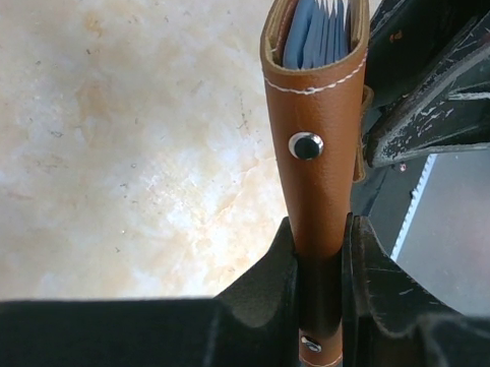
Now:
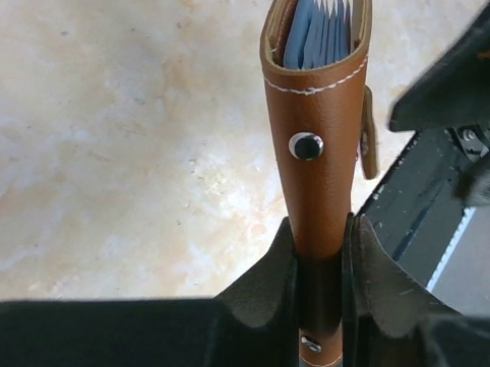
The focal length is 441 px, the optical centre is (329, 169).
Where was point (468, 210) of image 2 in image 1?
[416, 192]
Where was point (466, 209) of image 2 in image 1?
[414, 192]
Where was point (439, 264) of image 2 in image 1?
[394, 248]
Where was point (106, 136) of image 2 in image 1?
[25, 174]
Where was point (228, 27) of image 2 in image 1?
[141, 47]
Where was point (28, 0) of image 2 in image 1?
out of view
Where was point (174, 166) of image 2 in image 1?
[104, 194]
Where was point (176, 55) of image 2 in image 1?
[89, 82]
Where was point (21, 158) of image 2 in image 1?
out of view
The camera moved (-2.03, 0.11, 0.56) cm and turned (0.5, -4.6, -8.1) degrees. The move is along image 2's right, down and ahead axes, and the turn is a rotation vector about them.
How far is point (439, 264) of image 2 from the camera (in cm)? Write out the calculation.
Match in image 1: (394, 248)
Lens distortion: small
Without the rotation = (394, 248) rotated by (-0.5, 4.6, 8.1) degrees = (418, 264)
Disparity in x = 418 - 439 = -21 px
Pixels from centre = 418 - 329 = 89 px
Depth = (focal length · move right - pixels from centre · move ahead) / disparity = (441 · (-2.03) - 89 · 0.56) / (-21) = (-895.23 - 49.84) / (-21) = -945.07 / (-21) = 45.0 cm
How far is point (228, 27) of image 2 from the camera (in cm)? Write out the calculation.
Match in image 1: (141, 47)
Lens distortion: small
Without the rotation = (141, 47) rotated by (-0.5, 4.6, 8.1) degrees = (200, 33)
Disparity in x = 200 - 228 = -28 px
Pixels from centre = 200 - 329 = -129 px
Depth = (focal length · move right - pixels from centre · move ahead) / disparity = (441 · (-2.03) - (-129) · 0.56) / (-28) = (-895.23 - (-72.24)) / (-28) = -822.99 / (-28) = 29.4 cm
